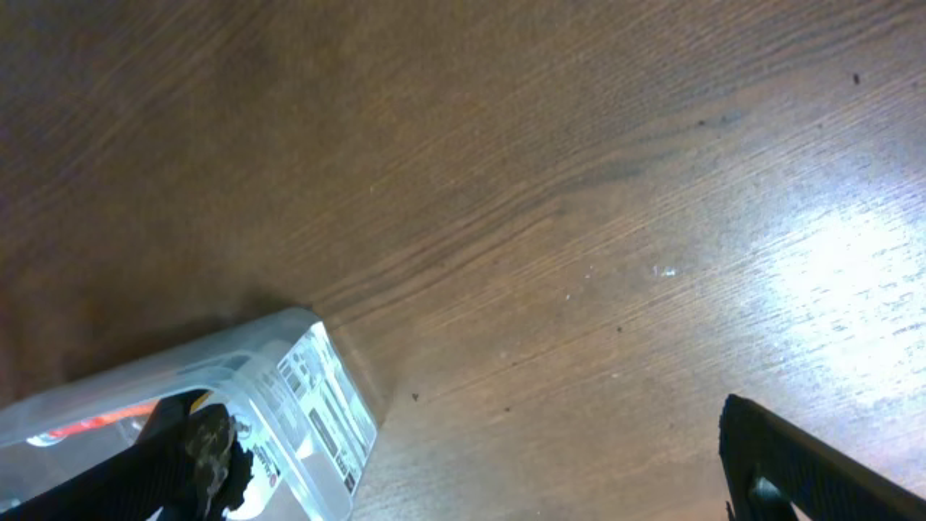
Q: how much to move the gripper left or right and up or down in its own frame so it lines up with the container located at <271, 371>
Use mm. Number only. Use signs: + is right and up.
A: [-97, -81]
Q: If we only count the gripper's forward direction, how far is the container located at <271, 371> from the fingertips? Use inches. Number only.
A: 4.8
